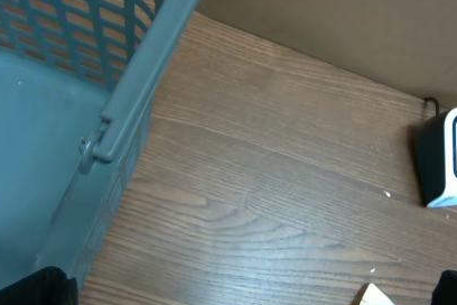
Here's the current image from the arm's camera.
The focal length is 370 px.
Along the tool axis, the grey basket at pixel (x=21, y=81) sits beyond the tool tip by 36 cm.
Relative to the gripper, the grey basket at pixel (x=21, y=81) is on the left.
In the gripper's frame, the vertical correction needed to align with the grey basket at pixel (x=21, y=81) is 3 cm down.
